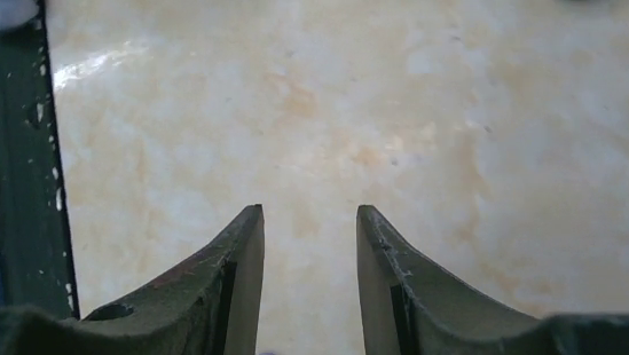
- Which one's nearer, pixel (6, 253) or pixel (407, 0)? Answer in a sentence.
- Pretty sure it's pixel (407, 0).
- What's the camera's distance to pixel (525, 160)? Roughly is fine. Tell me briefly.
- About 227 millimetres.
- Find the distance between pixel (68, 296) and the camera. Roughly is fine. Tell me briefly.
- 330 millimetres.
- What's the depth to pixel (322, 15)? Roughly is fine. Tell me briefly.
- Looks like 264 millimetres.
- Tell me how far it is between pixel (322, 15) and pixel (68, 296). Roughly is fine. Tell me briefly.
- ~243 millimetres
